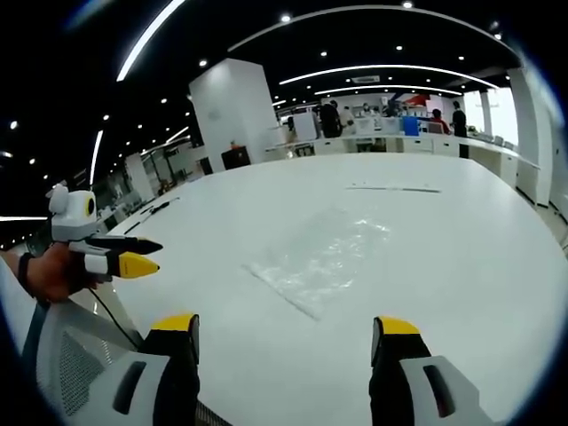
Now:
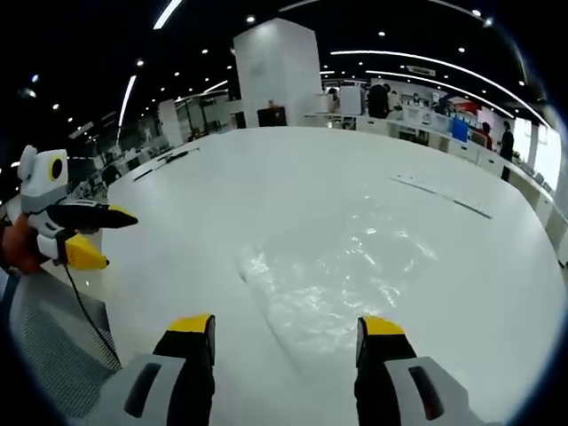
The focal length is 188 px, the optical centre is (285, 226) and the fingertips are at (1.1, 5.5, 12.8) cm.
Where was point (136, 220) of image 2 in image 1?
[161, 247]
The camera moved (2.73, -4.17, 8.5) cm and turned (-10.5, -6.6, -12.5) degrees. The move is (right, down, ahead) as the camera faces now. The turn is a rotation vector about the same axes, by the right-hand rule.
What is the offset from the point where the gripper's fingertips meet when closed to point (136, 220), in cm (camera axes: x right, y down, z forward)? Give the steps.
In image 1: (161, 247)
Lens distortion: too large to triangulate
Depth by eye: about 19.6 cm
Right of the camera: about -20.2 cm
Down from the camera: about -0.8 cm
From the fingertips = (right, down, depth) - fingertips = (-20.2, -0.8, 19.6) - (1.1, 5.5, 12.8) = (-21.3, -6.3, 6.8) cm
Is that point where the fingertips would close? no
